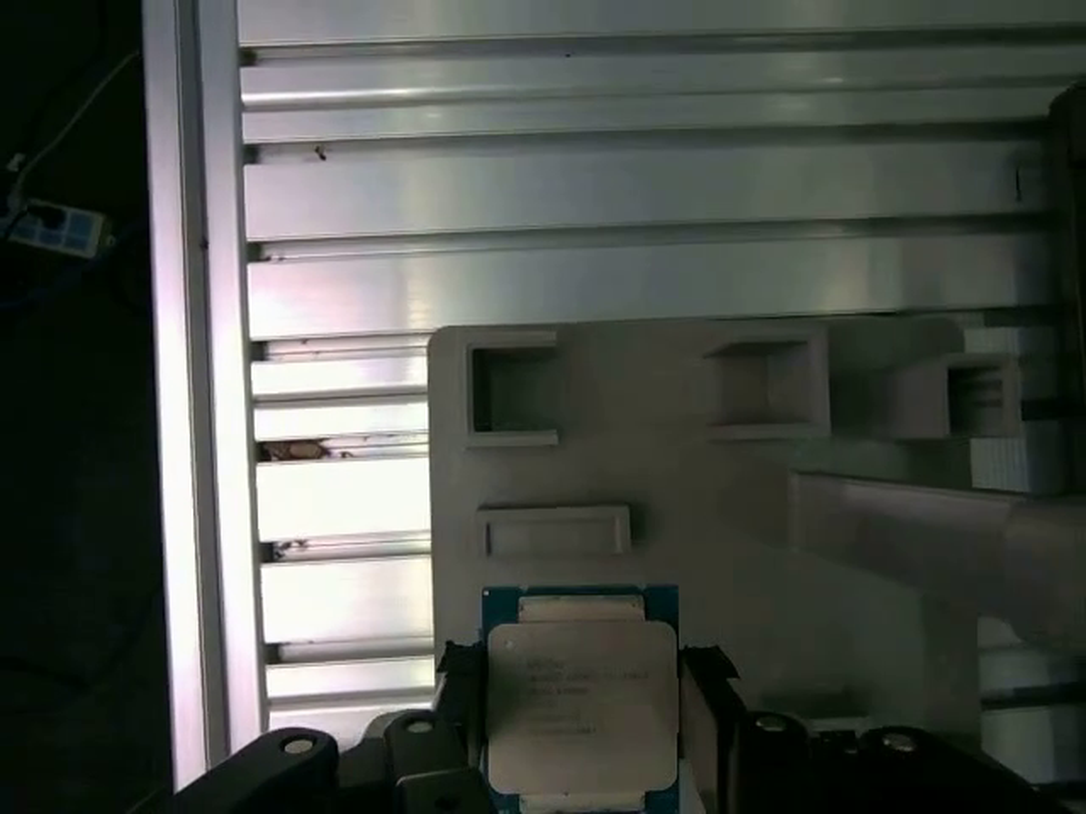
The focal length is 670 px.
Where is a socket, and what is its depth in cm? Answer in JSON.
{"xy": [80, 229], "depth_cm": 104.2}
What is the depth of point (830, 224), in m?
0.28
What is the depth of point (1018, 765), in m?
0.28
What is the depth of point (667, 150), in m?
0.27
